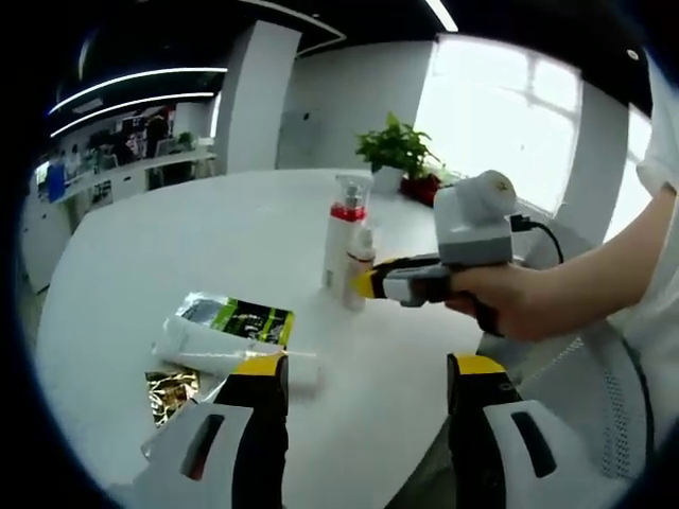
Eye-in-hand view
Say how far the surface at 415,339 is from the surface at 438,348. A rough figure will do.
about 3 centimeters

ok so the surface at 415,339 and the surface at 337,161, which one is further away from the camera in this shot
the surface at 337,161

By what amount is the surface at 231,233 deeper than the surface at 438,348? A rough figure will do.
about 15 centimeters

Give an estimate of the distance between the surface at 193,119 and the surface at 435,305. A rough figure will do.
about 613 centimeters

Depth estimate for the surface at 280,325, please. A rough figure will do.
about 25 centimeters

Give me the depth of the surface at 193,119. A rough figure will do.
about 337 centimeters

